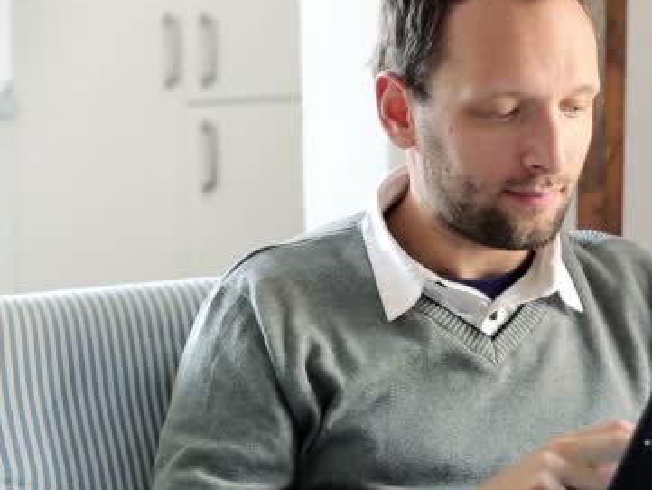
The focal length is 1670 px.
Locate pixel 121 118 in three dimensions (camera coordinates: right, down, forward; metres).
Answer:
(-0.44, -0.27, 3.61)

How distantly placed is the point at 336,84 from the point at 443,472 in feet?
3.75

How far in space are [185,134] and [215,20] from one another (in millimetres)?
262

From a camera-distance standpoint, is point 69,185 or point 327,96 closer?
point 327,96

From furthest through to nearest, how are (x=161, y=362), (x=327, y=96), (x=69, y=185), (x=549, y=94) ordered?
1. (x=69, y=185)
2. (x=327, y=96)
3. (x=161, y=362)
4. (x=549, y=94)

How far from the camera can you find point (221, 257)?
3804mm

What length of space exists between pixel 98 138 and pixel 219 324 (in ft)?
6.85

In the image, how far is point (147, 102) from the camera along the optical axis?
364 centimetres

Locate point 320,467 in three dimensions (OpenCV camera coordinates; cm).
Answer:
(-1, 21, 155)

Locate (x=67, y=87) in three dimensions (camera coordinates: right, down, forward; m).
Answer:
(-0.55, -0.33, 3.52)

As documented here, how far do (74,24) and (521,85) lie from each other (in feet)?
7.10

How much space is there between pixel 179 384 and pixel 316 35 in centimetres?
117

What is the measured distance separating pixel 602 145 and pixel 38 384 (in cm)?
92

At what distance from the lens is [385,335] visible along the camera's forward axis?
156 centimetres

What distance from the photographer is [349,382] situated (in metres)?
1.53

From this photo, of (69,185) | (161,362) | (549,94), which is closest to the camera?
(549,94)

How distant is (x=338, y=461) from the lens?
5.05 ft

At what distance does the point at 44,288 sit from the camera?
3547 mm

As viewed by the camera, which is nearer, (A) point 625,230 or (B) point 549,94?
(B) point 549,94

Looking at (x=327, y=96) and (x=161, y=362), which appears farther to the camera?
(x=327, y=96)

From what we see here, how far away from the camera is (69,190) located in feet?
11.7

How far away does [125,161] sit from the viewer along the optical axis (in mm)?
3624

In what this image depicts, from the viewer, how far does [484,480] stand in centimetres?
156
